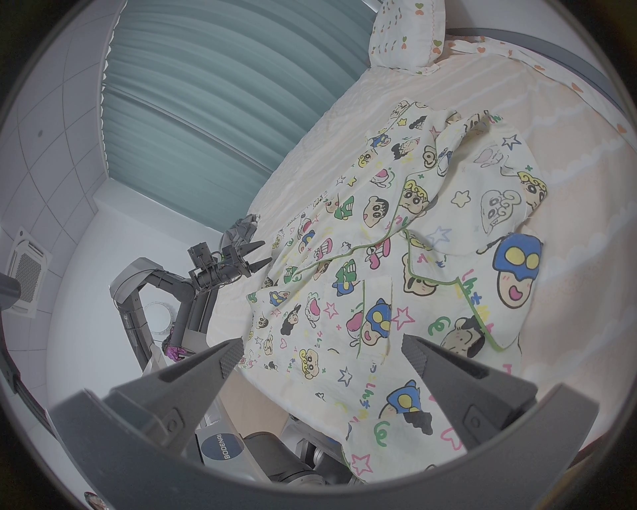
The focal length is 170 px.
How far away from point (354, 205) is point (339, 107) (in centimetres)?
80.7

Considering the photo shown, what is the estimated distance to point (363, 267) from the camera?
0.224m

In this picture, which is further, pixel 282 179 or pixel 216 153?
pixel 216 153

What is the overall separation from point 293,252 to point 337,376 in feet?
0.932

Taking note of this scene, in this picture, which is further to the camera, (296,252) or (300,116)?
(300,116)

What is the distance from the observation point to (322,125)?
0.802m

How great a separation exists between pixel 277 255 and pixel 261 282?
0.109 metres

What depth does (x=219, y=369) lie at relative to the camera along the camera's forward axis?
6.4 centimetres

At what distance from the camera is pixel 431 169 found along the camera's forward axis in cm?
17.8

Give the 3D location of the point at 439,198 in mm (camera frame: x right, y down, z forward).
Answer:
(141, -66, 168)

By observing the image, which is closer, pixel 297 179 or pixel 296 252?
pixel 296 252

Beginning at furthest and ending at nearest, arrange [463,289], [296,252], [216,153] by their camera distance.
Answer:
[216,153]
[296,252]
[463,289]

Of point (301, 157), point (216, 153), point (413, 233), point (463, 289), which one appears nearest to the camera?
point (463, 289)

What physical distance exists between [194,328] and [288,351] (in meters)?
2.772

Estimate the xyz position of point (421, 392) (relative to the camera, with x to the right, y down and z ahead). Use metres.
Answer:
(0.087, 0.115, 0.107)

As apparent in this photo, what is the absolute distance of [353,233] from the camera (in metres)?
0.268

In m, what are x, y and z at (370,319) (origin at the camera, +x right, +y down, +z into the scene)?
(0.059, 0.072, 0.183)

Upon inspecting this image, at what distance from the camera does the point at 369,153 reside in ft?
0.952

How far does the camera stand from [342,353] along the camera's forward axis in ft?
0.632

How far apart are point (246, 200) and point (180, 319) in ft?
6.431

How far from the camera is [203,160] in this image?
1534 mm

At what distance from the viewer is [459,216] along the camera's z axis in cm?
14.2

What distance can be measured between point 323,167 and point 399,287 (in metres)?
0.458
